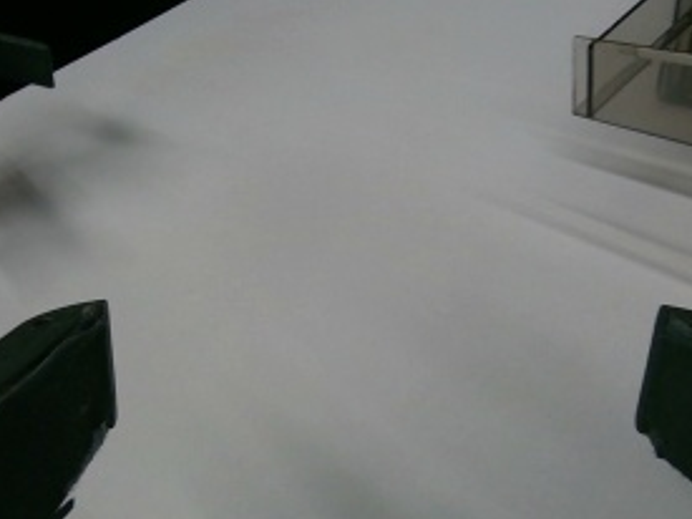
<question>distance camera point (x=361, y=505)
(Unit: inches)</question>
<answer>6.1</answer>
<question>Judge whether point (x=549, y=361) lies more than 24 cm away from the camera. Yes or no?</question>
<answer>no</answer>
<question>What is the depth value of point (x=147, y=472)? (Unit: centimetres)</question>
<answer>18.0</answer>
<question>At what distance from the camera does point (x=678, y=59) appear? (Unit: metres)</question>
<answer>0.166</answer>
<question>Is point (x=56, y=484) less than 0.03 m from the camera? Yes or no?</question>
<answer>no</answer>
